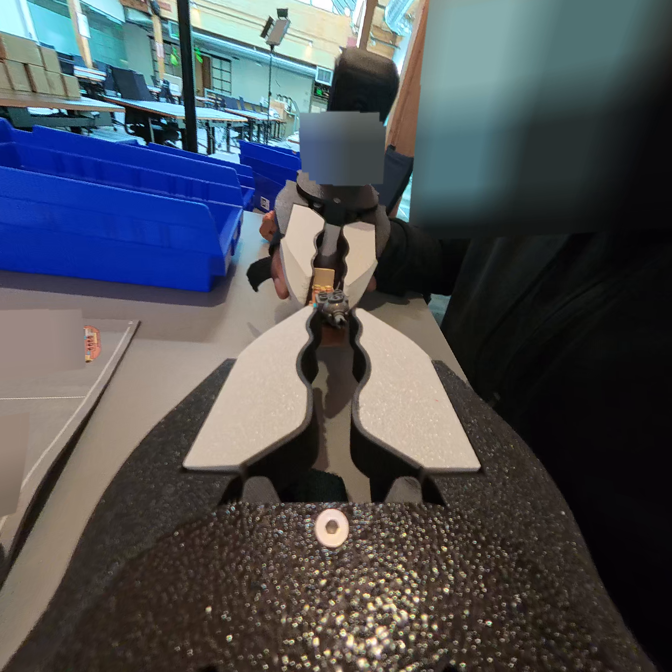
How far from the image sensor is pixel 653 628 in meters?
0.16

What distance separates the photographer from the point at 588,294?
0.661ft

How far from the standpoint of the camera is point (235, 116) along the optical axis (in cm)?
431.5

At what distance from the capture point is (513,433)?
0.230 feet

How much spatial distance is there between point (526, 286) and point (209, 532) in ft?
0.95

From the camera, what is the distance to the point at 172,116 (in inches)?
114.05

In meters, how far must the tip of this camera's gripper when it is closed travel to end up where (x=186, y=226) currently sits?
0.22

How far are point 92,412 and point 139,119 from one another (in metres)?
4.40

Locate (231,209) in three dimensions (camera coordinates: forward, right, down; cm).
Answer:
(44.5, -16.5, -20.0)

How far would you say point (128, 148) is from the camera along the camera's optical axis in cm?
39.1

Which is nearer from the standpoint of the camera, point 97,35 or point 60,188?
point 60,188

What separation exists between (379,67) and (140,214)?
0.23 meters

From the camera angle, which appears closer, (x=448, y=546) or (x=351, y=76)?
(x=448, y=546)

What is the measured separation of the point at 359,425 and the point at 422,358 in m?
0.04

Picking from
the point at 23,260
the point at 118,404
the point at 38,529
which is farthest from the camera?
the point at 23,260

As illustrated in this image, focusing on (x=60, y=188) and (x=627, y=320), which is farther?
(x=60, y=188)

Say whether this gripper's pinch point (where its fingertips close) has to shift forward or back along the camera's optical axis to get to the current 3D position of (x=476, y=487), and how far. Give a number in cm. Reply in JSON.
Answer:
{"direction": "back", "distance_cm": 8.3}

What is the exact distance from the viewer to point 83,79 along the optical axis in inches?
144.07

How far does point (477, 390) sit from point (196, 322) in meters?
0.30

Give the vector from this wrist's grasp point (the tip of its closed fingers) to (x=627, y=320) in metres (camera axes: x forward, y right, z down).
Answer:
(0.036, 0.185, 0.001)

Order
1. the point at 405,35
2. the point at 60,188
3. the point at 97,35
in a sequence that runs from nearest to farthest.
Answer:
the point at 60,188, the point at 405,35, the point at 97,35

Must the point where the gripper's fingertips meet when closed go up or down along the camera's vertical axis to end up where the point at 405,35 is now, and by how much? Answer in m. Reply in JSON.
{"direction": "up", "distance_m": 4.543}

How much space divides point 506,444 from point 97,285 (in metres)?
0.38

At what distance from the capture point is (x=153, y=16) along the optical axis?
15.790ft

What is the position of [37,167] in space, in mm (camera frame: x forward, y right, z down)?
(382, -404, -228)

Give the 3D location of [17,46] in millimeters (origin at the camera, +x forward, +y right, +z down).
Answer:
(1742, -1967, -1792)

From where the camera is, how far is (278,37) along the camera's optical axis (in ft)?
9.64
